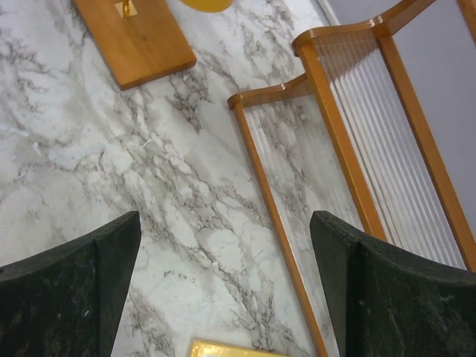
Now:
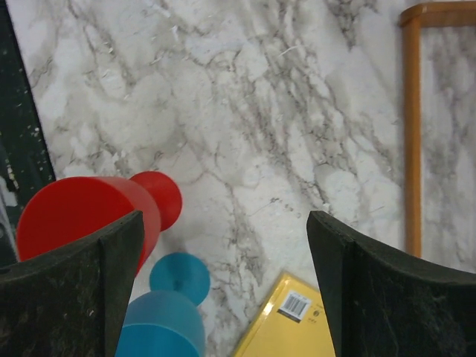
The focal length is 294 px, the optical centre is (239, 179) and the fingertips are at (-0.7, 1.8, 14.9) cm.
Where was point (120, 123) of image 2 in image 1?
out of view
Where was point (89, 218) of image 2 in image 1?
out of view
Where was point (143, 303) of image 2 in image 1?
out of view
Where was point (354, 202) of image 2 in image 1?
[238, 253]
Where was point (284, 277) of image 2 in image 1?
[195, 344]
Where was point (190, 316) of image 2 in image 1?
out of view
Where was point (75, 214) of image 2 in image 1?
out of view
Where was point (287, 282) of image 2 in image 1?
[199, 347]
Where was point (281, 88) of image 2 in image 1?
[148, 175]
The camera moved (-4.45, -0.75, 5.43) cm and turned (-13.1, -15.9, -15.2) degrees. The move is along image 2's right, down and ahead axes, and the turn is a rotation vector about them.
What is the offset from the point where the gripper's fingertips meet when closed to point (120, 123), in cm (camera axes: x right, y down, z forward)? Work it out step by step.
Same point in image 1: out of view, so can't triangulate
Estimated depth ≈ 34.2 cm
Right of the camera ≈ -14.0 cm
Down from the camera ≈ -6.6 cm
Offset = (right, down, depth) − fingertips = (-14.0, -6.6, 34.2) − (-0.7, 1.8, 14.9) = (-13.3, -8.4, 19.3) cm
Would closing now pinch that exact spot? no
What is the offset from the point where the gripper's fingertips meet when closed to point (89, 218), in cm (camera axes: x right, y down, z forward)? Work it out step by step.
Same point in image 1: out of view, so can't triangulate
Estimated depth ≈ 18.6 cm
Right of the camera = (x − centre x) × depth / focal length = (89 − 239) × 18.6 / 294 = -9.5 cm
Down from the camera = (y − centre y) × depth / focal length = (218 − 179) × 18.6 / 294 = 2.5 cm
Offset = (right, down, depth) − fingertips = (-9.5, 2.5, 18.6) − (-0.7, 1.8, 14.9) = (-8.8, 0.7, 3.7) cm
Would closing now pinch that exact spot? no
